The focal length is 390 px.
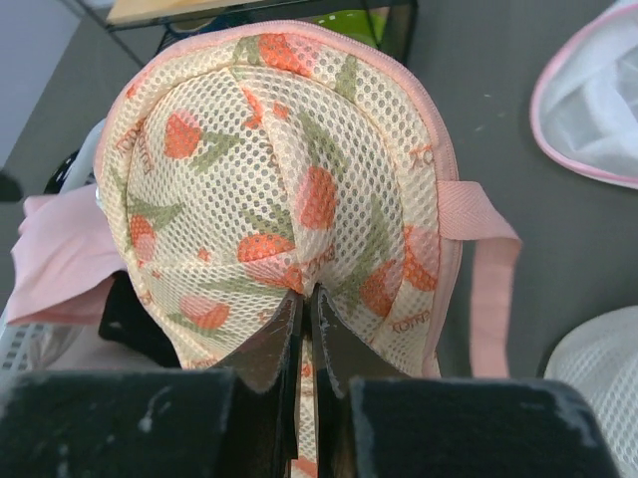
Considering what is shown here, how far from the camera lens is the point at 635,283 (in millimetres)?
313

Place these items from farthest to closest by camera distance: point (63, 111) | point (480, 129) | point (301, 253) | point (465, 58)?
point (63, 111) > point (465, 58) > point (480, 129) > point (301, 253)

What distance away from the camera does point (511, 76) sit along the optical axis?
41.4 cm

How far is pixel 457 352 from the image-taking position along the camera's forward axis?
341 millimetres

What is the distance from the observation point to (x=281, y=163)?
129 mm

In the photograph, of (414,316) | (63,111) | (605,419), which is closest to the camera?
(414,316)

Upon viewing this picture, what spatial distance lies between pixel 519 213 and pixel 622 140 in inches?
3.89

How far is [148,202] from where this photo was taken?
0.164 meters

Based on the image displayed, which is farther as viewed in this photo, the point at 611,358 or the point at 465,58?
the point at 465,58

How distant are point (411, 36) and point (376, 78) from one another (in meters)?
0.404

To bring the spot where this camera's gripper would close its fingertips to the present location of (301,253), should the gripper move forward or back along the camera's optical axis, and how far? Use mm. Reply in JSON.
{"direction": "back", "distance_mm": 18}

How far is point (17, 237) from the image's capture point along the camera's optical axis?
60.7 cm

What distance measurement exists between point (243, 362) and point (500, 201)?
35.6 cm

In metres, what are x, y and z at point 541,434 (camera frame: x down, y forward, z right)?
(0.016, 0.031, 0.018)

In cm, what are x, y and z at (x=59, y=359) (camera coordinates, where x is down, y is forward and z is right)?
(11.7, 38.3, -25.8)

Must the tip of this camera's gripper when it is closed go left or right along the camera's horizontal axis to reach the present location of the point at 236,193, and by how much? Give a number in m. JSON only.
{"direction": "left", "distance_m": 0.025}

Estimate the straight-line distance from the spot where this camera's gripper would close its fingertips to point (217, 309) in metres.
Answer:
0.041

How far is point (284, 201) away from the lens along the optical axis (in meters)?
0.132

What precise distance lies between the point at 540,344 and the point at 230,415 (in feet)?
1.162

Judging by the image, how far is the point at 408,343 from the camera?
6.23 inches

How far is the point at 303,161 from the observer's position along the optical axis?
5.05 inches

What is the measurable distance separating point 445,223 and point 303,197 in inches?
2.08

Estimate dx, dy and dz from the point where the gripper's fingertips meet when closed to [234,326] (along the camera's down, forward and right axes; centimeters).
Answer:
(1.5, 1.4, -3.2)

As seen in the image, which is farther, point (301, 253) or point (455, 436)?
point (301, 253)

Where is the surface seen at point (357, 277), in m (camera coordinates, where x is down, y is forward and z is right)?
(0.013, 0.145, 0.014)

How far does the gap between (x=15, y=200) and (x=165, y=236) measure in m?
0.157

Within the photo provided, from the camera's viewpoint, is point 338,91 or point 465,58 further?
point 465,58
